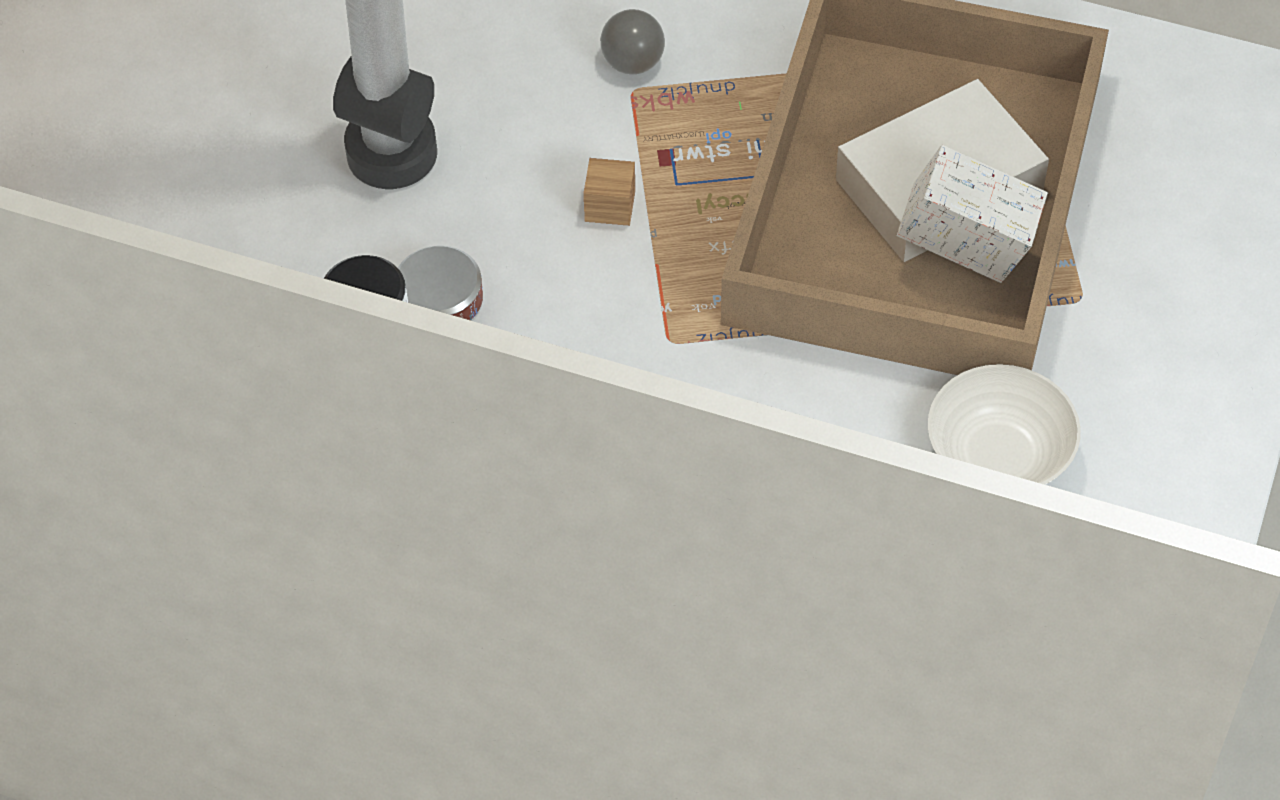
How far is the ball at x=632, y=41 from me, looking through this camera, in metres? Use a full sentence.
The distance from the camera to the ball at x=632, y=41 is 2.72m.
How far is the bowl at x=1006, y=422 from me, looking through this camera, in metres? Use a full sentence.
The distance from the camera to the bowl at x=1006, y=422 is 2.52m.
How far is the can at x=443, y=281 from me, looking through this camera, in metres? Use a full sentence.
The distance from the camera to the can at x=443, y=281 is 2.58m.
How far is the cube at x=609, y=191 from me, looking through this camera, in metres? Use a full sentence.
The distance from the camera to the cube at x=609, y=191 is 2.63m.
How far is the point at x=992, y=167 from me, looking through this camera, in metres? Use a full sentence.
The distance from the camera to the point at x=992, y=167 is 2.55m.
